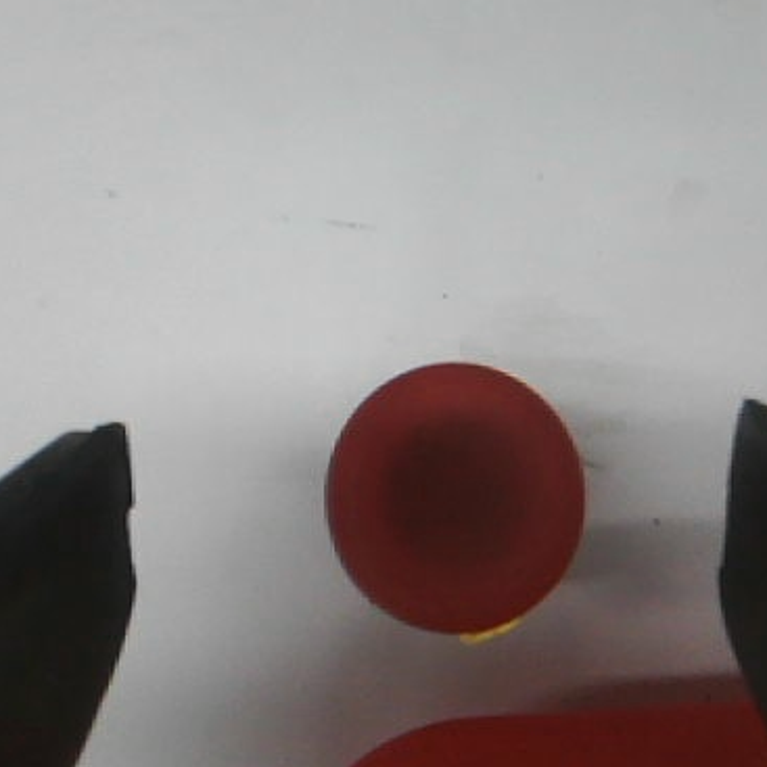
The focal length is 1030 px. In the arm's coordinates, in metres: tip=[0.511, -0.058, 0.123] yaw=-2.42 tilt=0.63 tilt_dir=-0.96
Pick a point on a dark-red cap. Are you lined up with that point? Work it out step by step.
Dark-red cap: pixel (456, 496)
Spot straight below the gripper: (402, 550)
Error right in the picture: about 0.007 m
Error up in the picture: about 0.008 m
Picture right, in the arm's axes = (cos(yaw), sin(yaw)) = (cos(-2.42), sin(-2.42)) = (-0.751, -0.661)
Picture up, in the arm's axes = (-sin(yaw), cos(yaw)) = (0.661, -0.751)
Move = error right * picture right + error up * picture up = 0.007 * (-0.751, -0.661) + 0.008 * (0.661, -0.751) = (0.000, -0.011) m
New position = tip + move = (0.511, -0.058) + (0.000, -0.011) = (0.511, -0.069) m
Length of the move = sqrt(0.000^2 + (-0.011)^2) = 0.011 m
Lined up (within 0.02 m)? 0.011 < 0.02, so yes
